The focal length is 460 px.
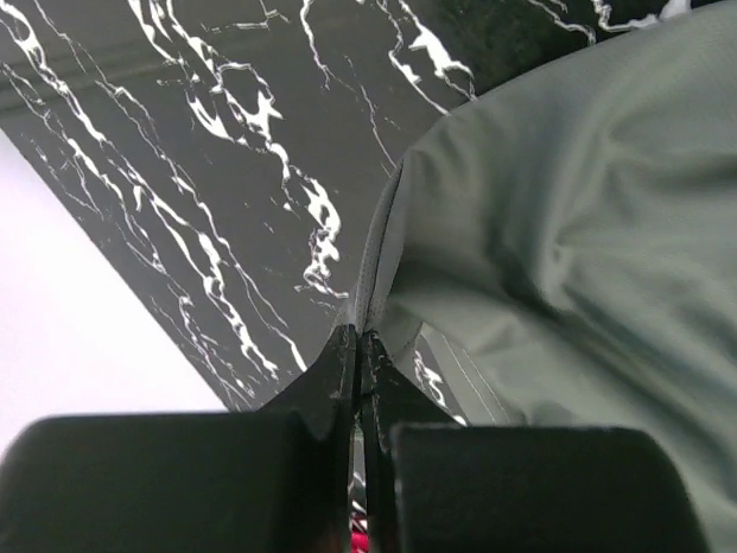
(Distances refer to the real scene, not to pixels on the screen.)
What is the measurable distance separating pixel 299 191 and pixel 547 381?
149mm

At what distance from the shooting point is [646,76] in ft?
0.44

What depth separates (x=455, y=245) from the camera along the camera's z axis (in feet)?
0.66

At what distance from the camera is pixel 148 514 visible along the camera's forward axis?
3.0 cm

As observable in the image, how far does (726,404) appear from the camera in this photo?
173 millimetres

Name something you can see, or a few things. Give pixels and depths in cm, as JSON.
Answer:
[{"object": "shirt", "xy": [567, 216], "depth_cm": 17.3}]

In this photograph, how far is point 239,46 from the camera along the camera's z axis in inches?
7.86

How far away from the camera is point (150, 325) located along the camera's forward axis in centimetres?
41.0

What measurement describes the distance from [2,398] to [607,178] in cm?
43.7

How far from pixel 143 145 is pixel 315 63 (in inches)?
5.71

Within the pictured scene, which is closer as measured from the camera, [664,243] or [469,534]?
[469,534]

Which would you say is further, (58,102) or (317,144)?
(58,102)

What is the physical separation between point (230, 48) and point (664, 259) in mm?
194

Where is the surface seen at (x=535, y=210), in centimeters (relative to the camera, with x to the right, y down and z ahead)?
(6.4, -2.5, 17.8)

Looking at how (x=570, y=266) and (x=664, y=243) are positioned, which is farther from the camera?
(x=570, y=266)

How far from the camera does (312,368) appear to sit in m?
0.10

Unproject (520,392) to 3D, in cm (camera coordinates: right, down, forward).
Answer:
(7.5, 5.7, 22.7)

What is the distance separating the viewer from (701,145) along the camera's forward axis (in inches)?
5.44
